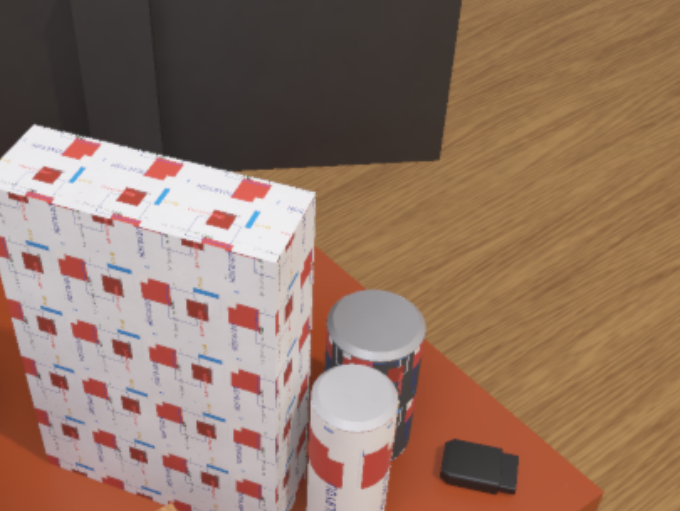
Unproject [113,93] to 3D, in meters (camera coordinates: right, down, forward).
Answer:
(-0.172, -0.123, 0.743)

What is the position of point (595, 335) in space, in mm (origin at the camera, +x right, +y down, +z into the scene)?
(488, 154, 1977)

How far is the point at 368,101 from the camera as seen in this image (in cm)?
81.2

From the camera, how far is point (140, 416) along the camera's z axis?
2.080 ft

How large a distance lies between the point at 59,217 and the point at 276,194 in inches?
4.73

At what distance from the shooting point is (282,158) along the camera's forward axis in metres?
0.839

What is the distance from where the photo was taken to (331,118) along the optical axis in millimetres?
819

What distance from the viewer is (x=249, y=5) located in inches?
29.12

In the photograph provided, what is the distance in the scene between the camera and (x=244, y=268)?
0.512 m

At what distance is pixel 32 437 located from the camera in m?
0.732

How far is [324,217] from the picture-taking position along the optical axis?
2203 millimetres

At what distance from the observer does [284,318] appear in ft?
1.797

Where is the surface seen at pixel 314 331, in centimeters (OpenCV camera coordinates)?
(-2.1, 6.4, 82.9)
